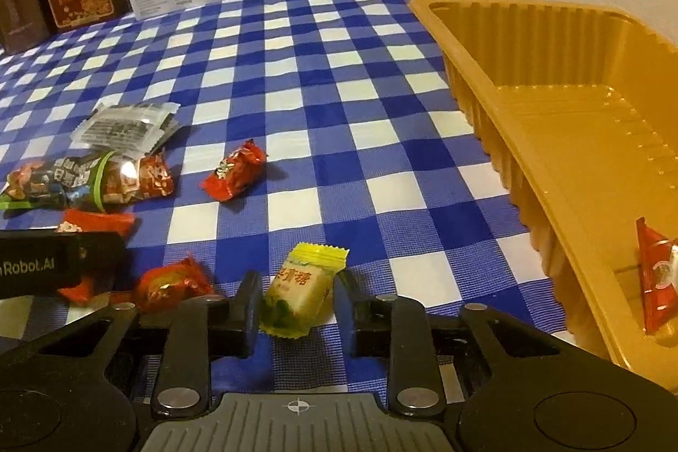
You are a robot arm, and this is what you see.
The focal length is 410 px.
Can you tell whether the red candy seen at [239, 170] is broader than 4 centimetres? no
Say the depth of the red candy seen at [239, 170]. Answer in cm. About 22 centimetres.
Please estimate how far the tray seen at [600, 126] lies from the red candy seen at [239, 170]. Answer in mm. Approximately 252 millimetres.
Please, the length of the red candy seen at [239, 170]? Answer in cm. Looks like 4 centimetres.
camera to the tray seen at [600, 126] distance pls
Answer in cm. About 23 centimetres from the camera.
